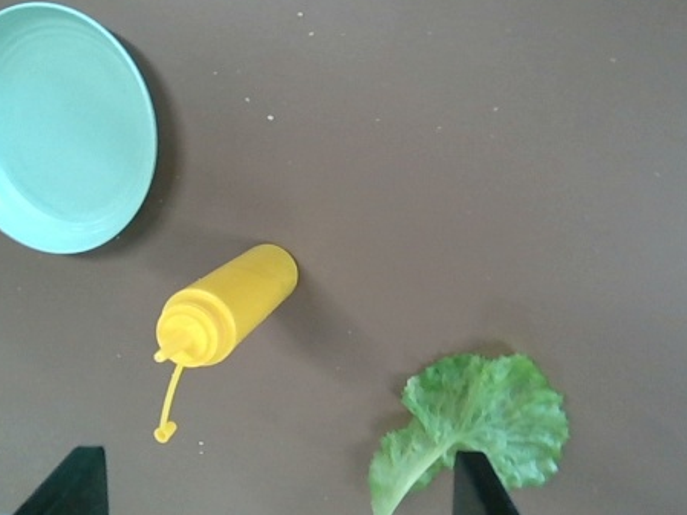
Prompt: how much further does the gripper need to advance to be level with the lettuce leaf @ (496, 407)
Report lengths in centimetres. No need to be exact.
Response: 26 centimeters

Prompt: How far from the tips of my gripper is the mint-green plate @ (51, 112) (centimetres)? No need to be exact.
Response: 43 centimeters

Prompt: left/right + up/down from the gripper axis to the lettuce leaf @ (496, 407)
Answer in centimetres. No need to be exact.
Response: Right by 14 centimeters / down by 9 centimeters

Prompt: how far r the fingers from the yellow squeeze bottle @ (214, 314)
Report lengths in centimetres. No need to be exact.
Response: 18 centimeters

